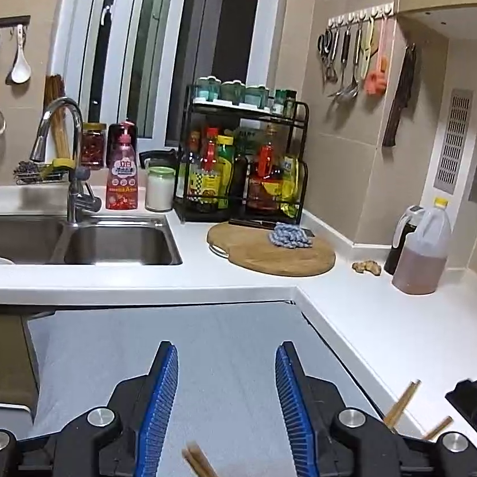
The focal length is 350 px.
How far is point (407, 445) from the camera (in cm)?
6.9
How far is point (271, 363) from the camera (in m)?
0.587
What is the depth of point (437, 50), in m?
0.720
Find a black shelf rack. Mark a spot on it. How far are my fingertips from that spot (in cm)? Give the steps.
Where the fingertips would meet: at (227, 353), depth ≈ 13.1 cm
Black shelf rack: at (200, 115), depth ≈ 106.0 cm
Forward = object depth - fingertip depth = 106.0 - 13.1 = 92.9 cm
Right of the fingertips ≈ -8.8 cm
Down from the fingertips ≈ -50.3 cm
Total distance = √(forward² + right² + down²) = √(92.9² + (-8.8)² + (-50.3)²) = 106.0 cm
